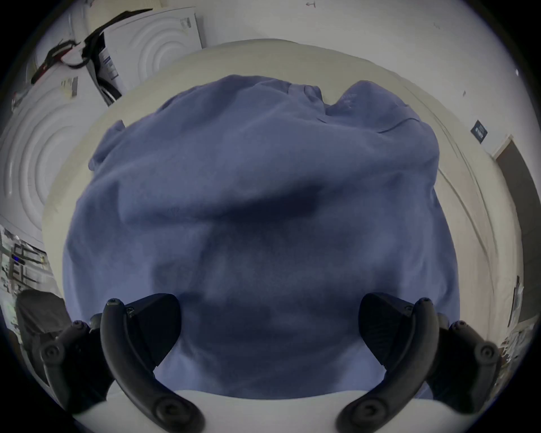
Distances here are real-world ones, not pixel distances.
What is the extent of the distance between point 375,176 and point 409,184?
0.116 ft

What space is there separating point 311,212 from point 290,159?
0.034 m

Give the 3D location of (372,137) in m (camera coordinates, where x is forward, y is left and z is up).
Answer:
(0.092, -0.074, 0.057)

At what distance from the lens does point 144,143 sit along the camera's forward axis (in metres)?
0.101

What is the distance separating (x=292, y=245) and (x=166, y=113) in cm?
15.3

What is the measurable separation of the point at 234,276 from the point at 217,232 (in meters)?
0.026

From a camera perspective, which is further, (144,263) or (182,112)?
(182,112)

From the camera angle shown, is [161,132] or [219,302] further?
[161,132]

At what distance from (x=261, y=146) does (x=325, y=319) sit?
0.357ft

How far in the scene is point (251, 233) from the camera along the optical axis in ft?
0.292

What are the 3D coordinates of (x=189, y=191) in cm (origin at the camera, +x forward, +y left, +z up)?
(8.8, 4.9, 1.5)

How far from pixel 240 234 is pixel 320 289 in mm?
54

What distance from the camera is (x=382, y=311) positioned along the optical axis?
0.053m

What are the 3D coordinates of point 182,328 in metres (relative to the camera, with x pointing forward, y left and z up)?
(0.071, 0.053, -0.067)

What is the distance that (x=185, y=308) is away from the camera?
0.075m

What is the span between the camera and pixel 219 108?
0.106m

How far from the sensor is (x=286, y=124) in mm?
97

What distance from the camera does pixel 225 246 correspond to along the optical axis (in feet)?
0.282

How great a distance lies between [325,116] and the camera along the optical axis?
10.8cm

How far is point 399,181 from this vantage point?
3.53 inches

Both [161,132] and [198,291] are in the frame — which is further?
[161,132]
